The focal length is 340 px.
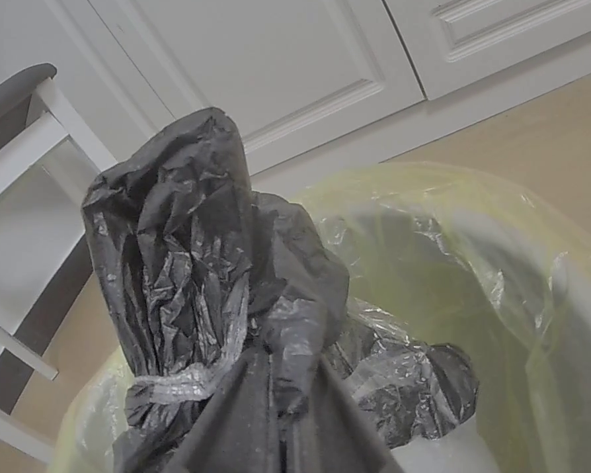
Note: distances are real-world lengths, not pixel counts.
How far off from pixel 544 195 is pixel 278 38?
42.8 centimetres

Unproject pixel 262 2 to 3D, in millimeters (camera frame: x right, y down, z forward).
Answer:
(-44, -332, 418)

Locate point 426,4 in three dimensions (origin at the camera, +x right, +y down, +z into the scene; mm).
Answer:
(193, -320, 400)

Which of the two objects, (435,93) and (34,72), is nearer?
(34,72)

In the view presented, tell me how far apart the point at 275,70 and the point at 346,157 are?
203mm

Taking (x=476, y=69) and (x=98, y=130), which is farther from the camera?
(x=98, y=130)

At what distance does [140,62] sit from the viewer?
493 mm

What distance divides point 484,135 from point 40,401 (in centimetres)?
101.6

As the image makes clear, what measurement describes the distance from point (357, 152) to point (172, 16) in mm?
387

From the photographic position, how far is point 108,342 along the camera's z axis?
651 mm

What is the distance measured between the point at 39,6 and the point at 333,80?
0.540 m

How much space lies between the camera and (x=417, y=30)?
0.427m

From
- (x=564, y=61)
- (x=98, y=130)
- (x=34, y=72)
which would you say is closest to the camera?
(x=34, y=72)

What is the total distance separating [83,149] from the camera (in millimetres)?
364

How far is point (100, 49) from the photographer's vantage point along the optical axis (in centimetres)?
47.8

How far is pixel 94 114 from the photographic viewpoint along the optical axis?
0.571 m

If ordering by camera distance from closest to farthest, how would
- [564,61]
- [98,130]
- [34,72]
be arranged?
1. [34,72]
2. [564,61]
3. [98,130]

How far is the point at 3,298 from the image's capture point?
27.43 inches

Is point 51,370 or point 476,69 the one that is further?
point 51,370

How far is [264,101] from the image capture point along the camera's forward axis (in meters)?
0.533

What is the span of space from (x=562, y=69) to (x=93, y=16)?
2.610 feet

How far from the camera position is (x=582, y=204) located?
1.102ft

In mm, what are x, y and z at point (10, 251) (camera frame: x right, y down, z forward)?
(-739, 68, 735)
